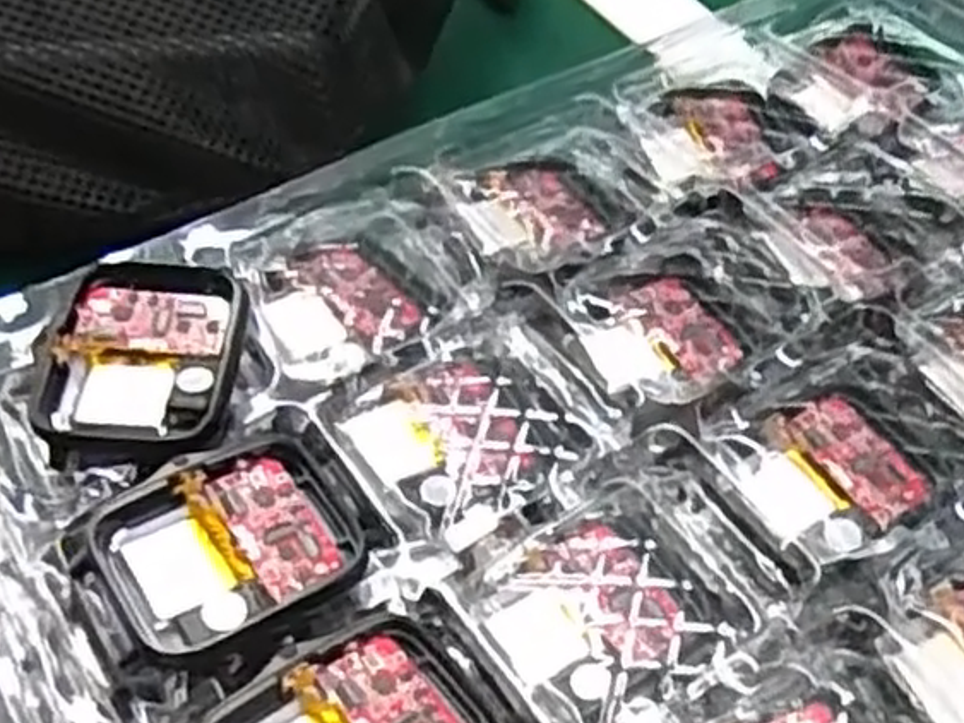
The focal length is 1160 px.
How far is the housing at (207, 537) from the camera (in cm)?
21.2
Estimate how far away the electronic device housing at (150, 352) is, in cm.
23.5
